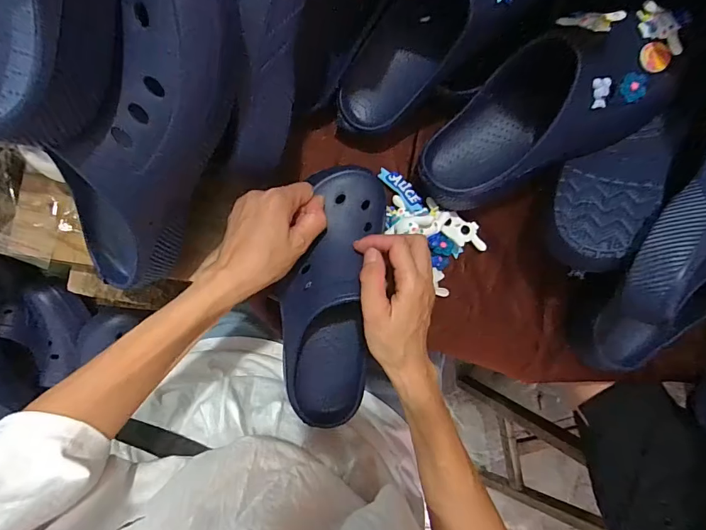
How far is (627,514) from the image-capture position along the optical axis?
0.57 meters

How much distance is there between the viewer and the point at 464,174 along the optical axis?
45.6cm

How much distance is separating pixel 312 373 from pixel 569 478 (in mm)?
1147

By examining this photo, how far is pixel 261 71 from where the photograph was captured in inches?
12.01

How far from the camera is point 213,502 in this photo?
10.21 inches

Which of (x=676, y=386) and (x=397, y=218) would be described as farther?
(x=676, y=386)

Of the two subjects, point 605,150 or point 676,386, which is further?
point 676,386

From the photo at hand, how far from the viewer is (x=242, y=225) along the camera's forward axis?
1.102ft

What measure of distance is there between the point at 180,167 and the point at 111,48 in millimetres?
80

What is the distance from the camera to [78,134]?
0.24 metres

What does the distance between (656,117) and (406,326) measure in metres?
0.35

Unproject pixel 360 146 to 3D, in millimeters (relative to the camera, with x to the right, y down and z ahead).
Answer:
(8, -133, 465)

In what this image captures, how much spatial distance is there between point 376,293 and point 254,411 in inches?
8.42

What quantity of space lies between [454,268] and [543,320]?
0.428 feet

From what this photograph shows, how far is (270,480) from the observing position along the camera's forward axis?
303 millimetres

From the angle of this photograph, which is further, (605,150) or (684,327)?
(684,327)

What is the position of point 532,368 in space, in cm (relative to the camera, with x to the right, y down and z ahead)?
(22.4, 13.0, 51.0)

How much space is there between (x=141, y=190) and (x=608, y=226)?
0.40 metres

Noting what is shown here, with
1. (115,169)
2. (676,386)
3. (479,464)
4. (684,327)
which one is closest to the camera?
(115,169)

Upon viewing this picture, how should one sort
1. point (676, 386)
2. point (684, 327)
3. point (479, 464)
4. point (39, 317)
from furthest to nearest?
1. point (479, 464)
2. point (39, 317)
3. point (676, 386)
4. point (684, 327)

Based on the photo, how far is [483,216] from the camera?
473mm

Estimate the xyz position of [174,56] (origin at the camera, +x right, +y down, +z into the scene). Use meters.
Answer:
(-0.107, -0.124, 0.244)

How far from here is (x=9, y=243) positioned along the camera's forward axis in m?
0.39
